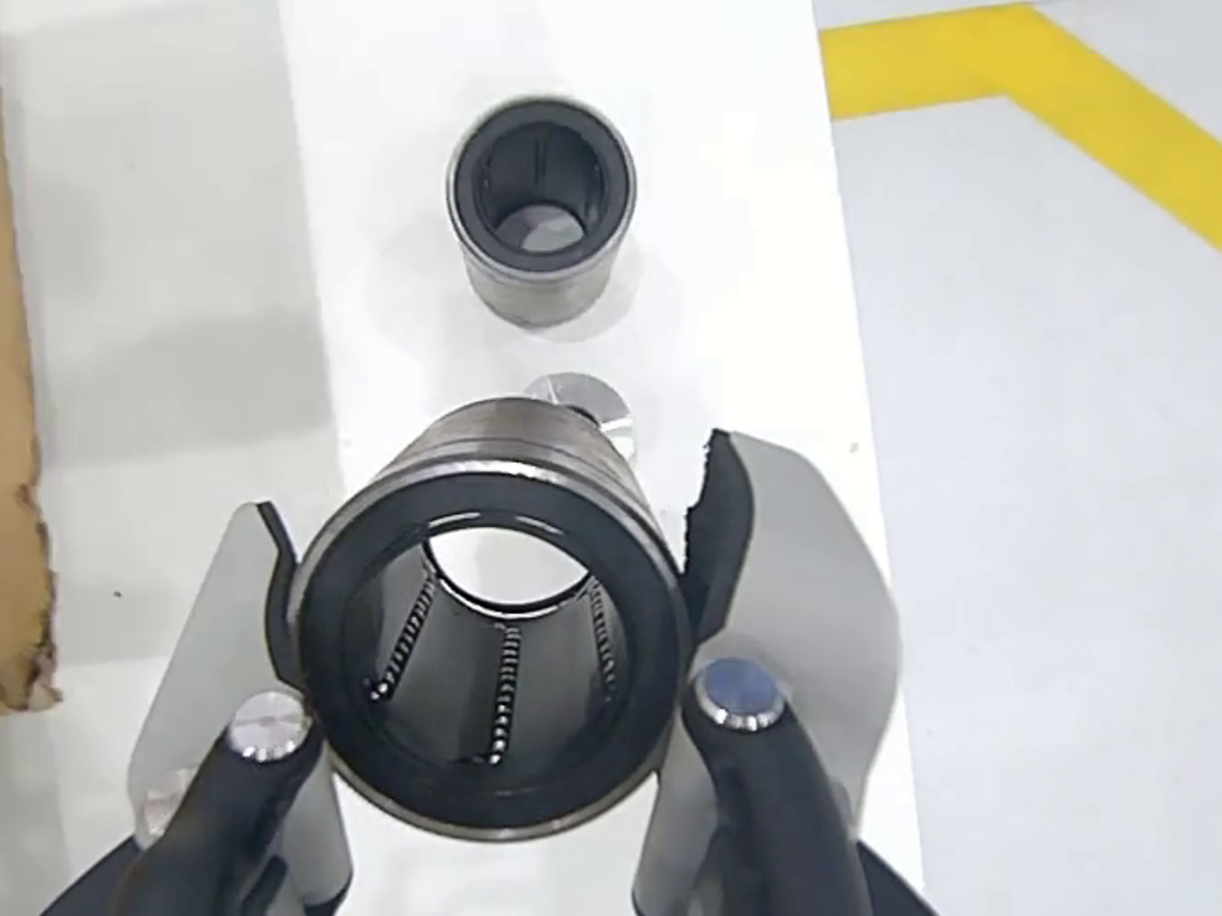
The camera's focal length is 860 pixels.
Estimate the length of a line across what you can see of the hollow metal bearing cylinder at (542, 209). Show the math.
Physical size: about 5.0 cm
Edge pixels: (458, 236), (633, 181)
Size in the image = sqrt((633 - 458)^2 + (236 - 181)^2) = 183 px
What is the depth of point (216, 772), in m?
0.09
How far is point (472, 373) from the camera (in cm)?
30.3
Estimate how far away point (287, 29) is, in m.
0.30
